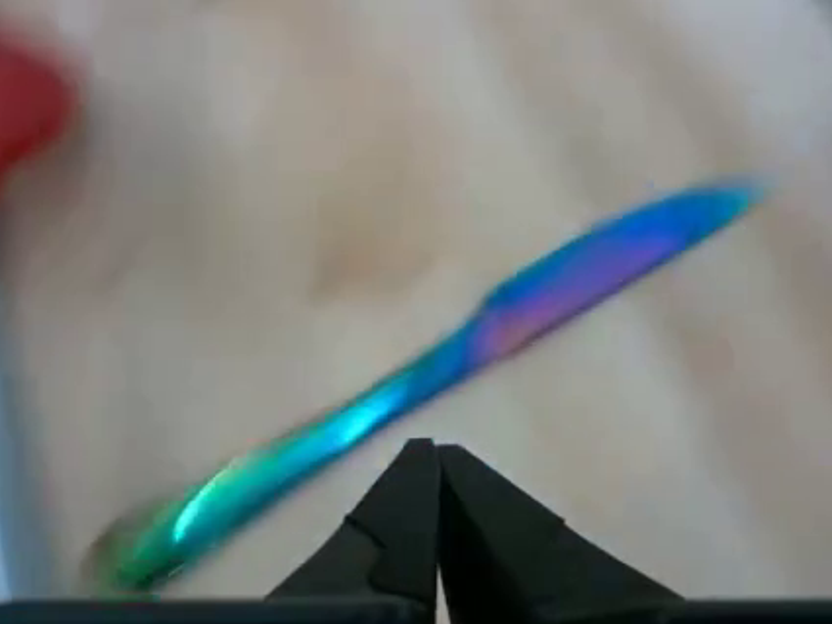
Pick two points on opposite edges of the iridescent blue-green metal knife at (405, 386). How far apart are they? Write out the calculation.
True span: about 23.0 cm
Opposite edges: (90, 585), (729, 182)
Span in the image = sqrt((729 - 90)^2 + (585 - 182)^2) = 755 px
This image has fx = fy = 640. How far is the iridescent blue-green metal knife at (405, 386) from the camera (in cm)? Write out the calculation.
Distance from the camera = focal length * true span / span in the image = 640 * 23.0 / 755 = 19.5 cm
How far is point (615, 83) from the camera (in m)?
0.224
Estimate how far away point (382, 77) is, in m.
0.224
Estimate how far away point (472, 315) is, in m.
0.192
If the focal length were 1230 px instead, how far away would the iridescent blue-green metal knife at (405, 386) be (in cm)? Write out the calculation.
Distance from the camera = focal length * true span / span in the image = 1230 * 23.0 / 755 = 37.5 cm
